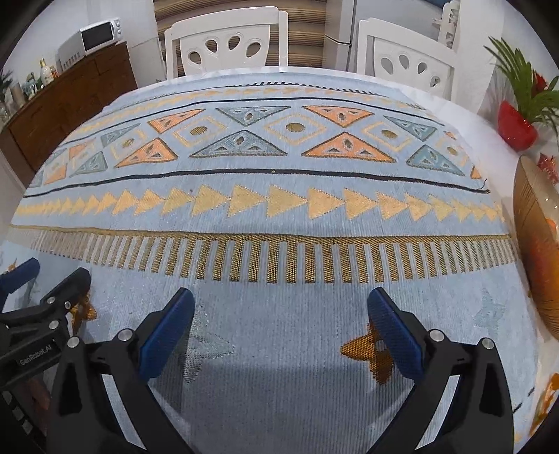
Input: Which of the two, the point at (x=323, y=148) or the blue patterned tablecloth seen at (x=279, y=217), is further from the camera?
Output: The point at (x=323, y=148).
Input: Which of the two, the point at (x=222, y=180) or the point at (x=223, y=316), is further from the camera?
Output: The point at (x=222, y=180).
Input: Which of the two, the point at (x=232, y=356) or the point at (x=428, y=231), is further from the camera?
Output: The point at (x=428, y=231).
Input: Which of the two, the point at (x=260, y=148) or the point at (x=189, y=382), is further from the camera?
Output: The point at (x=260, y=148).
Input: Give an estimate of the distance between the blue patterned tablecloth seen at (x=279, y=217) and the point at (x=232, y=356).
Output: About 3.5 inches.
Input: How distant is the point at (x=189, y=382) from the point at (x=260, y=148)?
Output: About 7.1 inches.
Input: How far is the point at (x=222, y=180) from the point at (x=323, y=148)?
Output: About 3.6 inches.
